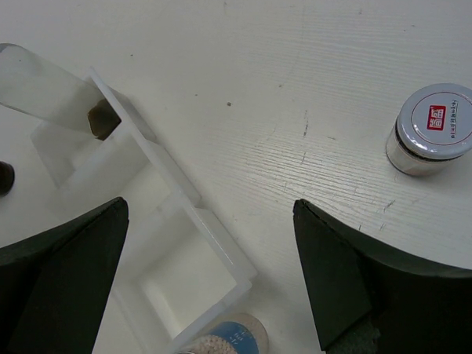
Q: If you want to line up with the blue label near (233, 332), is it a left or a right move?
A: The answer is right.
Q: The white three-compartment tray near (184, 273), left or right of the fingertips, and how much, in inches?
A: 1.8 in left, more or less.
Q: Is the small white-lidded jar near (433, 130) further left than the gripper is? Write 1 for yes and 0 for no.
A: 0
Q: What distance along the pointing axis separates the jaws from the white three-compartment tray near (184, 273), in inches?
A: 2.6 in or so.
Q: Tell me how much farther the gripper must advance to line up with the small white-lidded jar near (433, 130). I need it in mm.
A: Around 99 mm forward.
